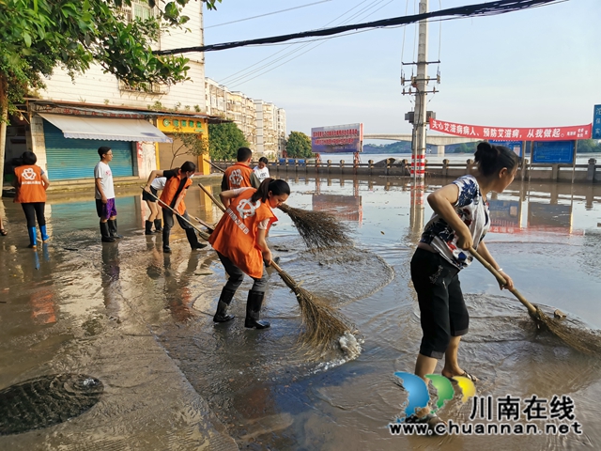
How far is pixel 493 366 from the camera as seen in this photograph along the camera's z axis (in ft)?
9.86

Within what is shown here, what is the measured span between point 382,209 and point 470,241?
30.1 ft

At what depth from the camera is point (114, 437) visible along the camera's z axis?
220 centimetres

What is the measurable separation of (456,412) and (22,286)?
459 cm

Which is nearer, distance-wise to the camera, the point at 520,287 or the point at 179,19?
the point at 520,287

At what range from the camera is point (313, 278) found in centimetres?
526

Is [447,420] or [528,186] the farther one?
[528,186]

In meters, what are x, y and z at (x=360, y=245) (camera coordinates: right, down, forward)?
(0.98, 0.33, 7.03)

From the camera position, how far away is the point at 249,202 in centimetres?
339

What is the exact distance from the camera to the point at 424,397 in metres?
2.33

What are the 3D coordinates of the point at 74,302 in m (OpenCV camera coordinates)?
(-2.25, 0.76, 4.27)

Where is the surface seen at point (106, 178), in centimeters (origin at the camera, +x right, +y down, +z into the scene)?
(-308, -74, 681)

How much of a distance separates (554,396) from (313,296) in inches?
72.9

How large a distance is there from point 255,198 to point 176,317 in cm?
144

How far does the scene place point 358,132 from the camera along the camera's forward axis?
1298 inches

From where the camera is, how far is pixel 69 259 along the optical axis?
5.97 meters

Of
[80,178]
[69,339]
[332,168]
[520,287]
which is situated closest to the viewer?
[69,339]

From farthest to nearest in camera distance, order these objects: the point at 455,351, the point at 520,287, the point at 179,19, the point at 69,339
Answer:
the point at 179,19 → the point at 520,287 → the point at 69,339 → the point at 455,351

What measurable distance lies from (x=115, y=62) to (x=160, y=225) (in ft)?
10.8

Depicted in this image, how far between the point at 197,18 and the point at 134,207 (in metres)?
13.4

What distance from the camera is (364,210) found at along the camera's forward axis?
11.2 m

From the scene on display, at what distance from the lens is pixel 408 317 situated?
3.94m

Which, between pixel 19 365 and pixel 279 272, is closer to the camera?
pixel 19 365
